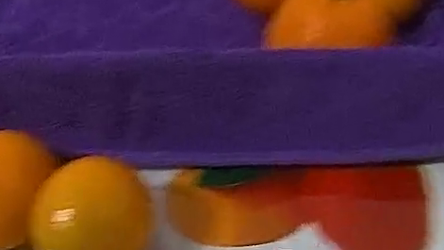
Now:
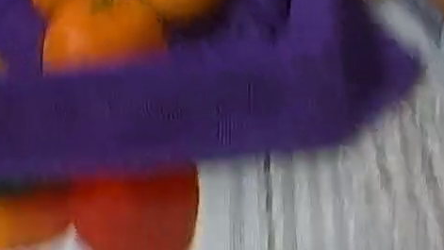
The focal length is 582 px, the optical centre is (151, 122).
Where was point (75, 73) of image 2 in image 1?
[330, 55]
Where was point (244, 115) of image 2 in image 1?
out of view
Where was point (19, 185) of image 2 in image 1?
[239, 170]
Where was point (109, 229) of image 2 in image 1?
[346, 218]
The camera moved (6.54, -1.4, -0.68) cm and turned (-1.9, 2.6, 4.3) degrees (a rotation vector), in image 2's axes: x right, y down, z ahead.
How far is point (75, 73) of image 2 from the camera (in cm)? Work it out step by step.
In image 1: (330, 55)
Lens distortion: too large to triangulate
Estimated depth ≈ 17.1 cm
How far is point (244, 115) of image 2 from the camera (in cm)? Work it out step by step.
In image 1: out of view, so can't triangulate
Estimated depth ≈ 17.4 cm
